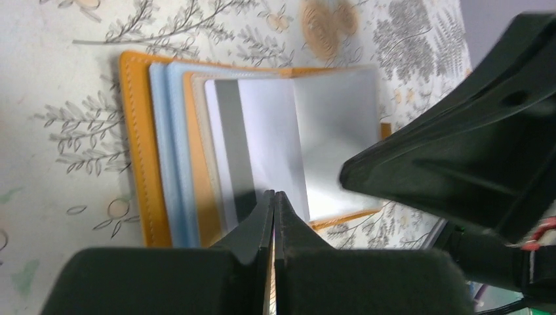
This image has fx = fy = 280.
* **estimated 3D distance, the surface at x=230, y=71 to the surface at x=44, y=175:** 95 mm
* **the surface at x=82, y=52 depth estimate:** 112 mm
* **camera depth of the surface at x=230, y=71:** 153 mm
